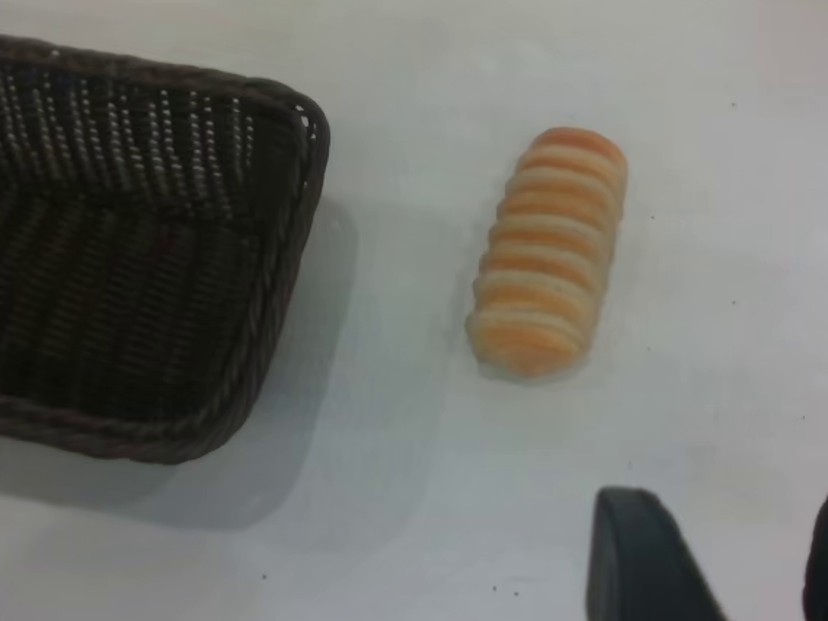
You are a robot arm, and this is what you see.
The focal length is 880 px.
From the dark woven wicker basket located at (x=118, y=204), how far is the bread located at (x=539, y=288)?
244 mm or so.
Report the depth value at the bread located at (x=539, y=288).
Depth: 431 mm.
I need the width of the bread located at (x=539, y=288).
I'd put it at 63 mm.
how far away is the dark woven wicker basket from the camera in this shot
Estimated at 507 mm.
